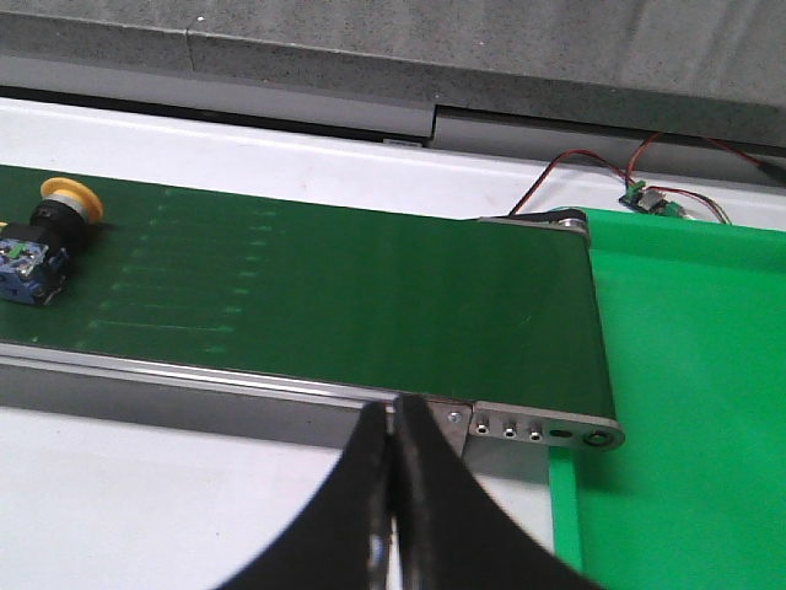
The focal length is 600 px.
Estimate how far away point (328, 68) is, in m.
0.54
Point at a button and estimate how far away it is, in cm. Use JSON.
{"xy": [41, 242], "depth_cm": 35.0}
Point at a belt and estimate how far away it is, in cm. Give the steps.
Location: (369, 295)
Opposite edges: (77, 259), (600, 325)
Size in pixels = √((600 − 77)² + (325 − 259)²) = 527 px
Real size ≈ 32.3 cm
Depth = focal length × real size / size in pixels = 600 × 32.3 / 527 = 36.8 cm
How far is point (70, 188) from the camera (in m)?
0.38
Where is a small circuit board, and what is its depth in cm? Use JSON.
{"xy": [645, 197], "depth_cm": 55.0}
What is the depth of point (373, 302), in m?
0.37
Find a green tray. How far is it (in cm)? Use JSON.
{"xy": [688, 393], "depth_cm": 41.5}
